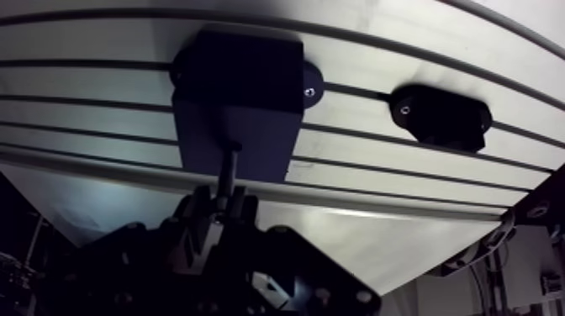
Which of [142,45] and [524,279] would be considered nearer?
[142,45]

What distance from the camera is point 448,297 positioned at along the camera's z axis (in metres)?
1.959

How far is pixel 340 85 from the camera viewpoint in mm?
249

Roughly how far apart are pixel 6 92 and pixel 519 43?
48.8 cm

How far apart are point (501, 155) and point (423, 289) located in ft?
6.711

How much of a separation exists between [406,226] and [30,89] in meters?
0.496

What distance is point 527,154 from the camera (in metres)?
0.290

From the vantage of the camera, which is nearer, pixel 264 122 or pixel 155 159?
pixel 264 122

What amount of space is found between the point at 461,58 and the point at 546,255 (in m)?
3.426

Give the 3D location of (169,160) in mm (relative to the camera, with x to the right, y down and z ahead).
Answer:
(-122, -6, 344)

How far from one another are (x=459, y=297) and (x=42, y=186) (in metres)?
2.489

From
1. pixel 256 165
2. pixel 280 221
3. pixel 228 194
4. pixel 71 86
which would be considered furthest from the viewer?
pixel 280 221

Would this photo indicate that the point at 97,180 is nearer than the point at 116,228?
Yes

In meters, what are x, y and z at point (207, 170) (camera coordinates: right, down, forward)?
(-0.050, 0.002, 0.223)

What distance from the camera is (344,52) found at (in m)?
0.216

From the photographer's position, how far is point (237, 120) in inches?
7.17

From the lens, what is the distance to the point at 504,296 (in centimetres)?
192.3

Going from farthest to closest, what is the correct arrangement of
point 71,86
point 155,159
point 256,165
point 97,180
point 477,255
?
point 477,255 → point 97,180 → point 155,159 → point 71,86 → point 256,165

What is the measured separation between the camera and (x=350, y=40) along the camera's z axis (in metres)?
0.209

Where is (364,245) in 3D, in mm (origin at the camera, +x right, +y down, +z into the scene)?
(135, 125, 488)

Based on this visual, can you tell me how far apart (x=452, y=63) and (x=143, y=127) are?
0.285 meters

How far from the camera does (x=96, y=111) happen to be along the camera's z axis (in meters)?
0.279

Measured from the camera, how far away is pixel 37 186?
1.322ft
